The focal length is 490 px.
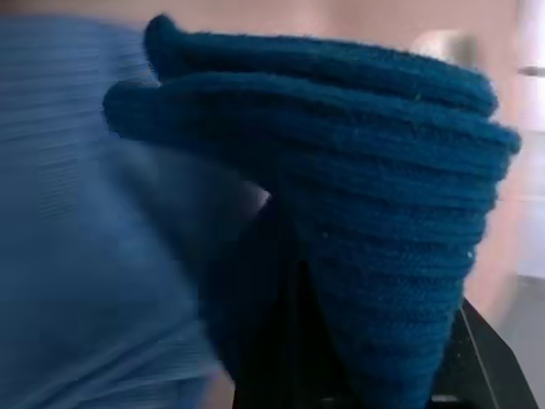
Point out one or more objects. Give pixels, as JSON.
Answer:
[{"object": "lighter blue sock", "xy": [44, 225]}]

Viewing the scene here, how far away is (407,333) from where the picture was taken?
0.06 m

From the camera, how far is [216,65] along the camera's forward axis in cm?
5.9

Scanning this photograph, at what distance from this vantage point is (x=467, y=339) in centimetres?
6.2

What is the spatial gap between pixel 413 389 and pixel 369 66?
37 mm

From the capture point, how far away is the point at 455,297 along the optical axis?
2.26 inches

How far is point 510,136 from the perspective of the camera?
0.06m

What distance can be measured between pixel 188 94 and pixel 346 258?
2.6 centimetres

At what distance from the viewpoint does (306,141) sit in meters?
0.06

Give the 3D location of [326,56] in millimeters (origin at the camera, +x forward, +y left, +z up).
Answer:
(54, -6, 16)

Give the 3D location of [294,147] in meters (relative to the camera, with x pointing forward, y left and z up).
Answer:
(0.056, -0.003, 0.006)

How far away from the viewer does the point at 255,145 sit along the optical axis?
0.06m

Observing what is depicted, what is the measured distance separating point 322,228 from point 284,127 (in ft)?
0.04

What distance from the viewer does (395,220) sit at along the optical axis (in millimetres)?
53
